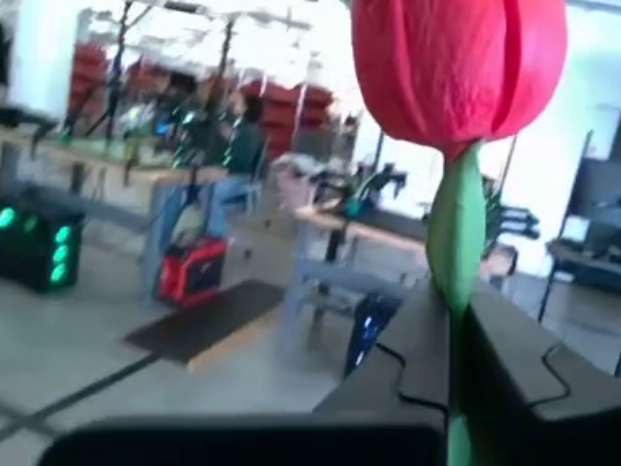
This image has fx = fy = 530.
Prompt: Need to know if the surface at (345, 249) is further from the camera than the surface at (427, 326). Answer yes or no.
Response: yes

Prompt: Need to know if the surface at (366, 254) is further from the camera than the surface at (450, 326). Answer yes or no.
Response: yes

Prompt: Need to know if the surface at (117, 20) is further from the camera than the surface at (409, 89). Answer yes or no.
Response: yes

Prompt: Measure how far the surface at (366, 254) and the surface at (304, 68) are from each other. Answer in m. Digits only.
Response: 2.11

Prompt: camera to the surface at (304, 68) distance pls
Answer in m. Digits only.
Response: 4.87

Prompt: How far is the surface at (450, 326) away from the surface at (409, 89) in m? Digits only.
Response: 0.04

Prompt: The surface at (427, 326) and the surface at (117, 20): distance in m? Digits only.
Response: 5.22

